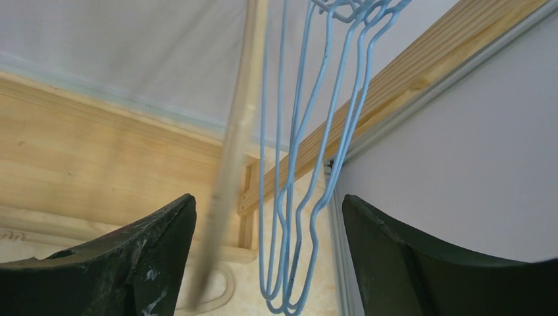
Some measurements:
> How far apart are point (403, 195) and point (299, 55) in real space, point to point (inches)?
approx. 14.8 inches
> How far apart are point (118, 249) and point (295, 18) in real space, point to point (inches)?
approx. 19.4 inches
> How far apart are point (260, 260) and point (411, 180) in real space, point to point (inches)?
approx. 14.5 inches
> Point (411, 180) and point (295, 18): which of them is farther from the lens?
point (411, 180)
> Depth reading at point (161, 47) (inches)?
approx. 21.1 inches
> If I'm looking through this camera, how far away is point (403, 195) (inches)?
approx. 24.9 inches
